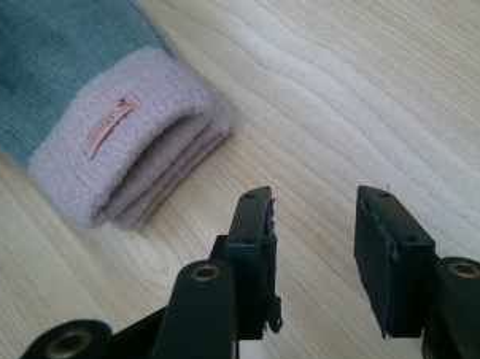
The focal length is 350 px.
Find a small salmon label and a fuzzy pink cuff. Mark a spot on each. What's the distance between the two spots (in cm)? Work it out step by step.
Small salmon label: at (126, 104), depth ≈ 14.8 cm
Fuzzy pink cuff: at (143, 123), depth ≈ 14.2 cm
Gap in the image plane ≈ 1.4 cm
Depth gap = 14.8 - 14.2 = 0.6 cm
Distance = √(gap in the image plane² + depth gap²) = √(1.4² + 0.6²) = 1.5 cm
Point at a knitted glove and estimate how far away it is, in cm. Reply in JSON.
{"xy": [83, 99], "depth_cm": 15.7}
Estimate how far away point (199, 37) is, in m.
0.198
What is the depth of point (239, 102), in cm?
18.6
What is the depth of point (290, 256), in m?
0.165
